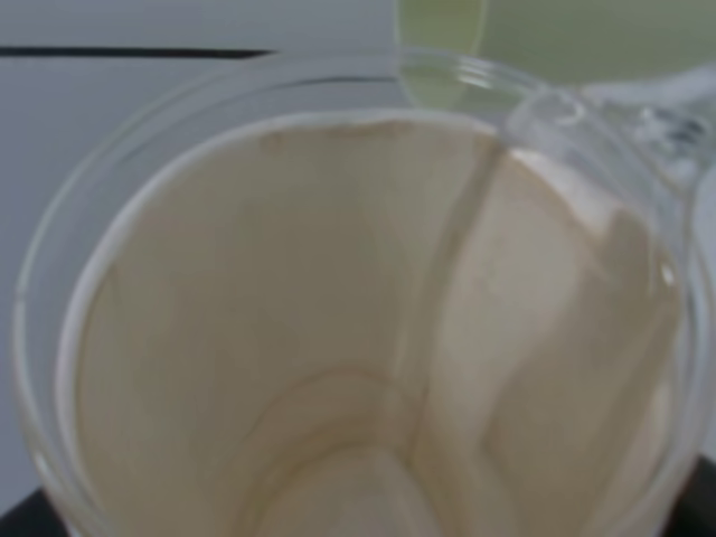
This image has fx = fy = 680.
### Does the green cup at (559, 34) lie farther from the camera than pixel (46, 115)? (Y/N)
N

